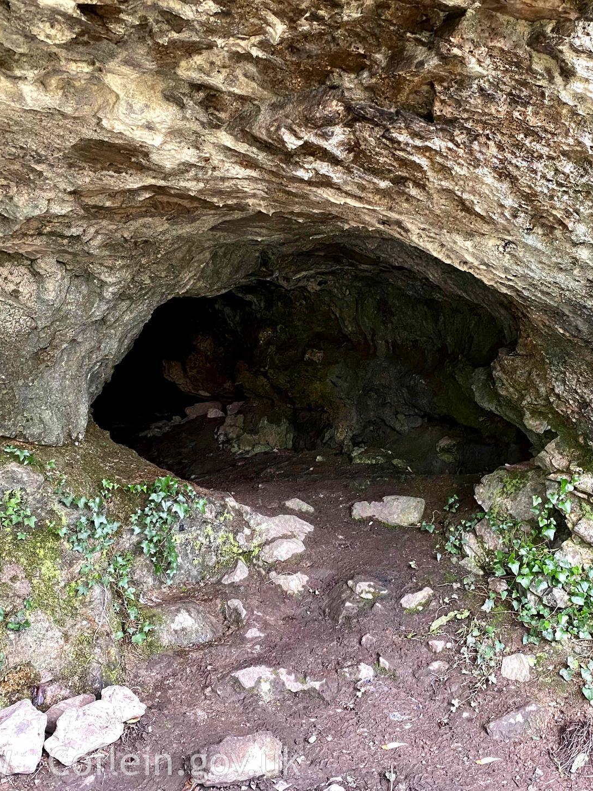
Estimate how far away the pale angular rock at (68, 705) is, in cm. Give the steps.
Opposite edges: (45, 732), (93, 694)
True span ~ 34.4 cm
Apparent span = sqrt((93 - 45)**2 + (732 - 694)**2) = 61 px
Focal length ~ 610 px
Distance from the camera = focal length * true span / apparent span = 610 * 34.4 / 61 = 344.0 cm
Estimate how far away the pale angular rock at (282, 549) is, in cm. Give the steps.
Opposite edges: (260, 559), (301, 540)
True span ~ 37.4 cm
Apparent span = sqrt((301 - 260)**2 + (559 - 540)**2) = 45 px
Distance from the camera = focal length * true span / apparent span = 610 * 37.4 / 45 = 507.0 cm
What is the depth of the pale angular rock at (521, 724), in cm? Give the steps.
Opposite edges: (489, 735), (548, 710)
True span ~ 37.3 cm
Apparent span = sqrt((548 - 489)**2 + (735 - 710)**2) = 64 px
Distance from the camera = focal length * true span / apparent span = 610 * 37.3 / 64 = 355.5 cm
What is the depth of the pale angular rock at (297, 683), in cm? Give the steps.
Opposite edges: (275, 672), (323, 685)
True span ~ 31.4 cm
Apparent span = sqrt((323 - 275)**2 + (685 - 672)**2) = 50 px
Distance from the camera = focal length * true span / apparent span = 610 * 31.4 / 50 = 383.1 cm
